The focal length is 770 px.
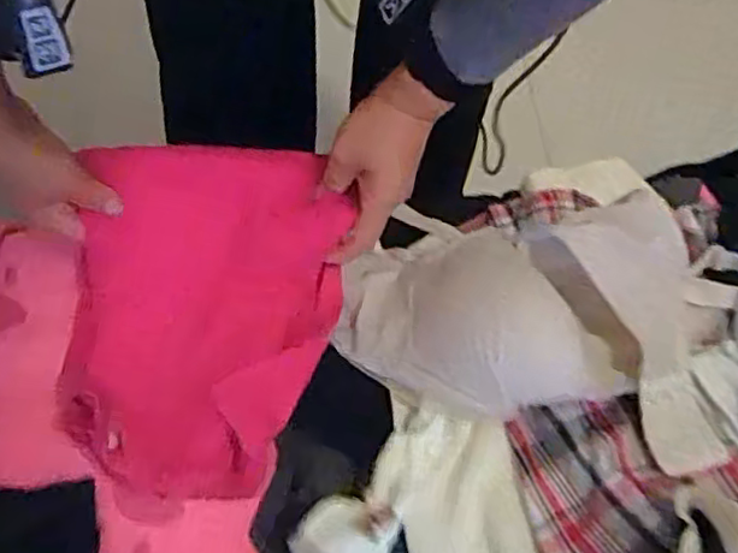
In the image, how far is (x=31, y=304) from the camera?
24.63 inches

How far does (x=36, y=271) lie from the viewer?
2.096 ft

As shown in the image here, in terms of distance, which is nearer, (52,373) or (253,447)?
(253,447)

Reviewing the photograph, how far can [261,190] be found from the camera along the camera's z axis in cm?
56.8

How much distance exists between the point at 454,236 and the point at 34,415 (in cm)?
36.2

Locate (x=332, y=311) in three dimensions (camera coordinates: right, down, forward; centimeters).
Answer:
(-2.7, 2.7, 57.6)

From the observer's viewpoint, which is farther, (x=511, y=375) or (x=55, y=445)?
(x=55, y=445)

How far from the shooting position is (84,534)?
515 millimetres

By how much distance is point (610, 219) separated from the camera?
0.559 meters

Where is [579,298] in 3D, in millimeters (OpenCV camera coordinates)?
(149, 16, 555)

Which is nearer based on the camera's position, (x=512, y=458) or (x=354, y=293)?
(x=512, y=458)

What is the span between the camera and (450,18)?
1.543ft

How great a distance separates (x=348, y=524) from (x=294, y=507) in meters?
0.084

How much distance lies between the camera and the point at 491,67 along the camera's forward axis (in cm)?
45.2

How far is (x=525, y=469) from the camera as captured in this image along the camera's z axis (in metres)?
0.534

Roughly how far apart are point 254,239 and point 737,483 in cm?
37.2

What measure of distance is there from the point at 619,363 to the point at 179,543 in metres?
0.337

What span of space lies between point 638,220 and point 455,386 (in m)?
0.185

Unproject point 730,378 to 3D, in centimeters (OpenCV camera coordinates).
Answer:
(26.4, 7.5, 58.1)

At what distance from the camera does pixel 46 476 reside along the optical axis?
55.9cm

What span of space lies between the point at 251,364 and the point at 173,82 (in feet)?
1.309
